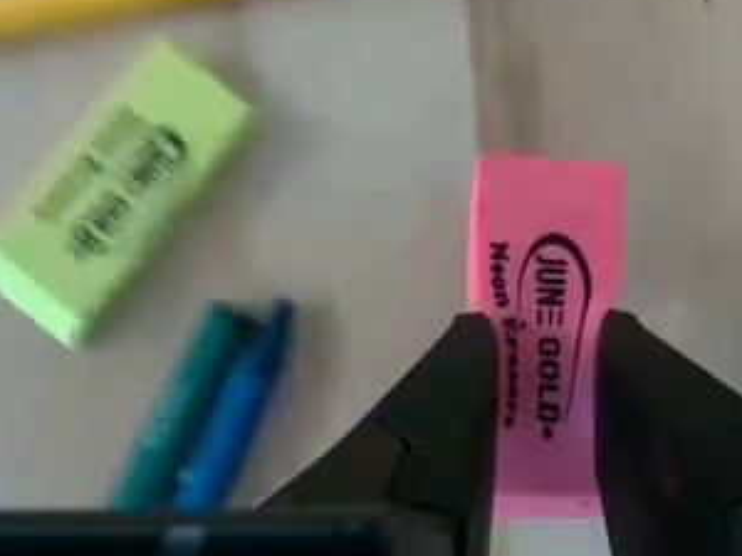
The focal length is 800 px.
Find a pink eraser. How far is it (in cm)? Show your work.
Pixel: (550, 201)
Opposite edges: (525, 517), (552, 162)
Apparent span = sqrt((552 - 525)**2 + (517 - 162)**2) = 356 px
Actual span ~ 4.4 cm
Depth = focal length * actual span / apparent span = 800 * 4.4 / 356 = 9.9 cm
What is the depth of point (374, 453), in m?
0.07
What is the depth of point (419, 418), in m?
0.07
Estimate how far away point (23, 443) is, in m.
0.13
